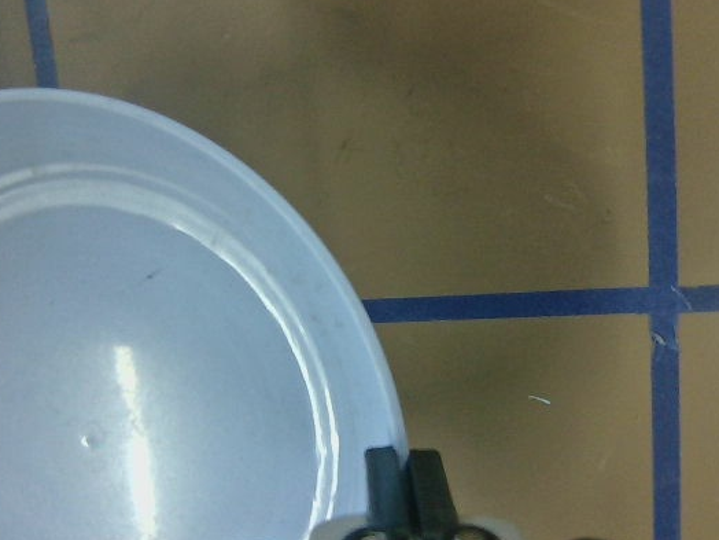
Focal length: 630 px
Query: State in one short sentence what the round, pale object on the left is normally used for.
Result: It is normally used for serving or holding food.
Query: Please compute the straight-line distance between the light blue plate @ column 120, row 382 and the surface at column 450, row 125. In centimeters, please. Format: JSON
Result: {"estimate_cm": 14.5}
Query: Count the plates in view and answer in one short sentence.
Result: There is one plate in view.
Query: I'd like to know the distance between the surface at column 299, row 315 and the surface at column 653, row 114. In centimeters, please. Format: JSON
Result: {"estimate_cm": 14.4}
Query: From where the camera is, is the surface at column 450, row 125 the more distant one compared to the light blue plate @ column 120, row 382? Format: JSON
Result: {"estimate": true}
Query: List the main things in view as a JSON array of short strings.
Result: ["plate", "brown surface", "blue grid lines", "black gripper fingers"]
